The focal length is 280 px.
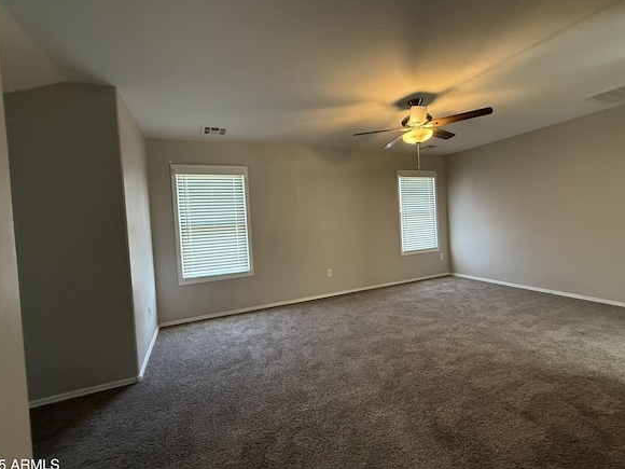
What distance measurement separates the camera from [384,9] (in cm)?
166

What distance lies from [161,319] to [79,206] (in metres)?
2.05

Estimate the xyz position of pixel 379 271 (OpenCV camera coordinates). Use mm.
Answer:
(1258, 675, 5256)

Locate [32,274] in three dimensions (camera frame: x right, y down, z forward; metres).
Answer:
(-2.18, 0.31, 2.24)

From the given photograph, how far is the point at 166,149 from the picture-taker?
3839mm

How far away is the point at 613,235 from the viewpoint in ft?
12.0

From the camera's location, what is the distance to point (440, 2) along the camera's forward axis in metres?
1.64

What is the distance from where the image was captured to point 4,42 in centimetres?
174

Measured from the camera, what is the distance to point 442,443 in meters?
1.65

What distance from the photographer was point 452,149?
17.6 feet

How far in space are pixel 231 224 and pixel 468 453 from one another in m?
3.59

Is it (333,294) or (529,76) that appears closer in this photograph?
(529,76)

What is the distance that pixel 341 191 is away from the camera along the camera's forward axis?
490 cm

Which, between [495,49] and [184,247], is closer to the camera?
[495,49]

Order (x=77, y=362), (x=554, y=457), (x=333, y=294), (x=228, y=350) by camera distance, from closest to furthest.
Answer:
1. (x=554, y=457)
2. (x=77, y=362)
3. (x=228, y=350)
4. (x=333, y=294)

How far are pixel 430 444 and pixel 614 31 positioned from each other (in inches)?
122

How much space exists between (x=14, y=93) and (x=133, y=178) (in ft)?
3.20

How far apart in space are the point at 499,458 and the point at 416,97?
9.65 feet

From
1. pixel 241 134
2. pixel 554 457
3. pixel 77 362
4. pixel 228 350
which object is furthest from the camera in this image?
pixel 241 134

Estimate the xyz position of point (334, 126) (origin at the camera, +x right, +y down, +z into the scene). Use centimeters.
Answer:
(29, -142, 369)

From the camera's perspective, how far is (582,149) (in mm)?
3849

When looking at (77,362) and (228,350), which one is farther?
(228,350)

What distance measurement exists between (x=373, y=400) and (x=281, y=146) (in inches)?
143
